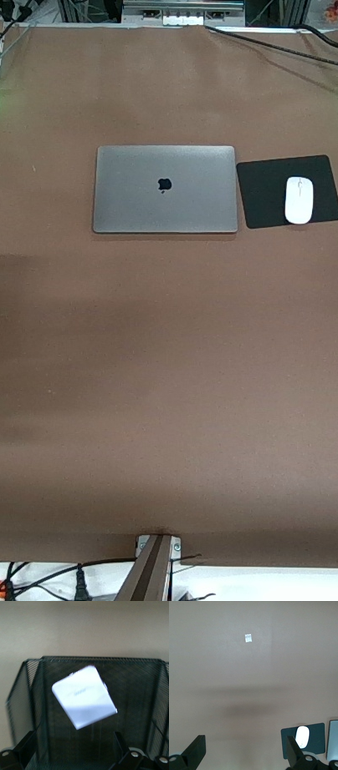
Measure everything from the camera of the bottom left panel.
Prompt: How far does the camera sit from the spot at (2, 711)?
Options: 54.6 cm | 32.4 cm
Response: 32.4 cm

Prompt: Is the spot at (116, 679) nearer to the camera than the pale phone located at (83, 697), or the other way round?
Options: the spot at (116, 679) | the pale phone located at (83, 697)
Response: the pale phone located at (83, 697)

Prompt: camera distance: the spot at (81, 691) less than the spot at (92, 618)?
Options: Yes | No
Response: Yes

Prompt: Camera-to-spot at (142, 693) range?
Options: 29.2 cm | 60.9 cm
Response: 29.2 cm

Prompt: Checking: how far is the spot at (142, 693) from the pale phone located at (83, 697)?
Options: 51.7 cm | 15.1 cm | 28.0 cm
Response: 15.1 cm

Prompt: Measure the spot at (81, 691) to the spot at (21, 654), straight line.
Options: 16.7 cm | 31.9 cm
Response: 16.7 cm

